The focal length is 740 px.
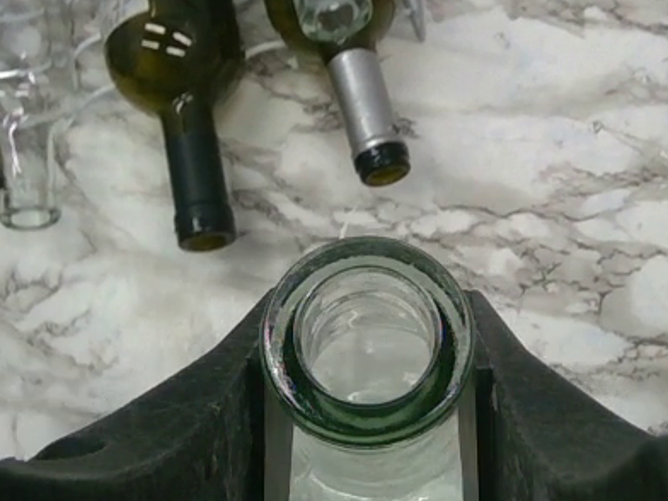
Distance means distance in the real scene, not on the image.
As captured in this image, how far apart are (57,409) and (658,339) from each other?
0.313 m

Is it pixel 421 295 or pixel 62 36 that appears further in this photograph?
pixel 62 36

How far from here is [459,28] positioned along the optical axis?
444 millimetres

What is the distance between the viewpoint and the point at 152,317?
41.1 centimetres

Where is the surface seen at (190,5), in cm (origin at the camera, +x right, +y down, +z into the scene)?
(-7.4, -12.7, 38.6)

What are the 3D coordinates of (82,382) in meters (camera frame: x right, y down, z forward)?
(-0.130, 0.069, 0.406)

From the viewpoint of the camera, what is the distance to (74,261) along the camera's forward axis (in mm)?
429

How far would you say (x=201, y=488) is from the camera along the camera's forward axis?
3.11 inches

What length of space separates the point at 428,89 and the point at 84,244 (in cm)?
21.6

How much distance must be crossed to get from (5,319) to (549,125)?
0.321m

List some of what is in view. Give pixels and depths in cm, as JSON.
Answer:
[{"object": "wine bottle", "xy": [368, 341], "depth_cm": 11.1}]

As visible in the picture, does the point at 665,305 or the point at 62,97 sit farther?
the point at 62,97

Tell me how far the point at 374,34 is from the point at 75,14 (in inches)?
8.24

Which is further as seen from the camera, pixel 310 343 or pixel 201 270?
pixel 201 270

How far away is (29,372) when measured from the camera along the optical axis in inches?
16.21

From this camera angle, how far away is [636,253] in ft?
1.258

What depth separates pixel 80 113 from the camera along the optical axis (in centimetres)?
46.2

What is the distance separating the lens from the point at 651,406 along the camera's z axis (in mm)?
358
